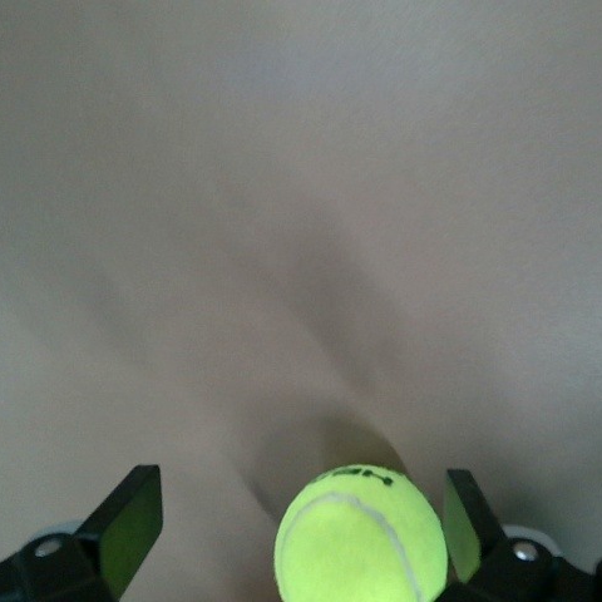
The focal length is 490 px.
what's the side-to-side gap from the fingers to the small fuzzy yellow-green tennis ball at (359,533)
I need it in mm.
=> 18 mm to the right
